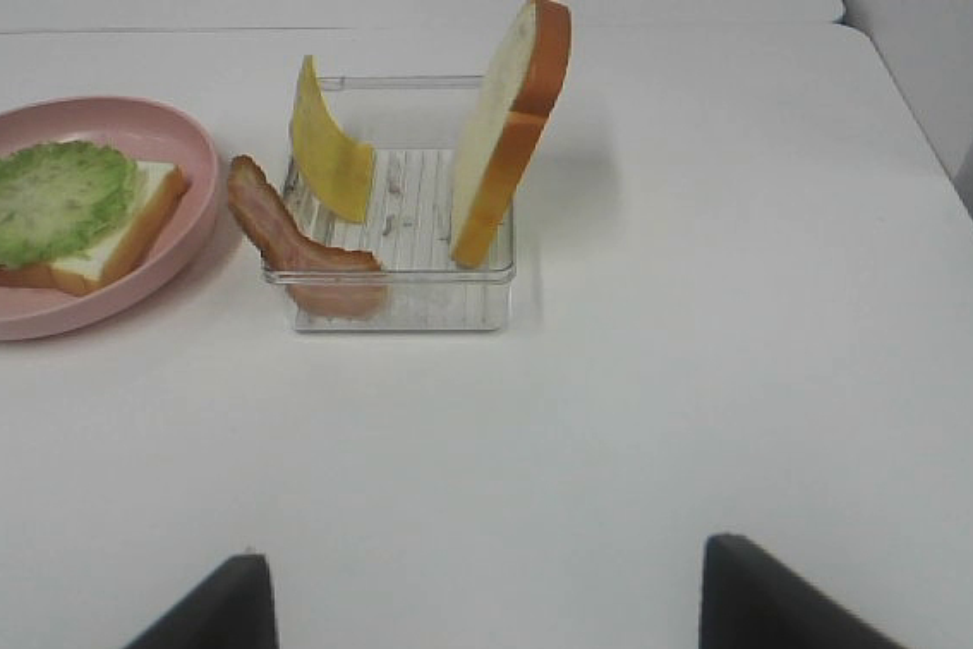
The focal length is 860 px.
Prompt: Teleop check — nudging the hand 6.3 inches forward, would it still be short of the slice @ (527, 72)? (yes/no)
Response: Yes

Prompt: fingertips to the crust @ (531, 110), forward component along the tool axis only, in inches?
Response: 12.7

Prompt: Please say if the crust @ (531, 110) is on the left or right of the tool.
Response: right

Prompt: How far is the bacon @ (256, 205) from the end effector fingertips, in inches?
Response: 13.8

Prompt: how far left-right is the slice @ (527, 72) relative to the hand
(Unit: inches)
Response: 1.2 right

